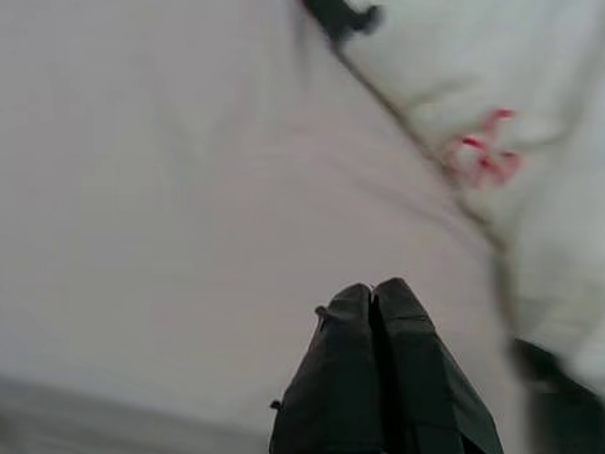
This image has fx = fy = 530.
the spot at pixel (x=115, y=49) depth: 383 mm
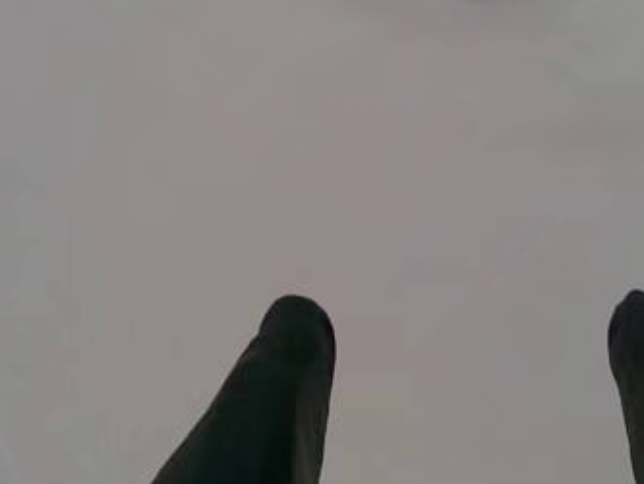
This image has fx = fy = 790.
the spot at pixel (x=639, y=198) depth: 369 mm
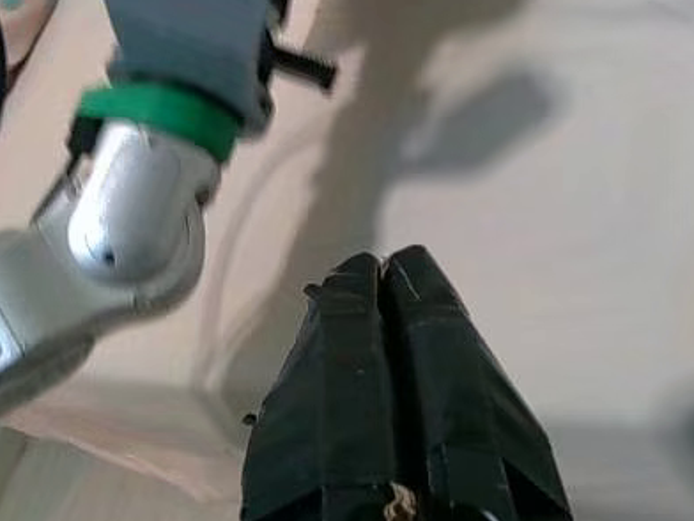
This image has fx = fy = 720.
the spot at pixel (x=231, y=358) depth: 327 mm
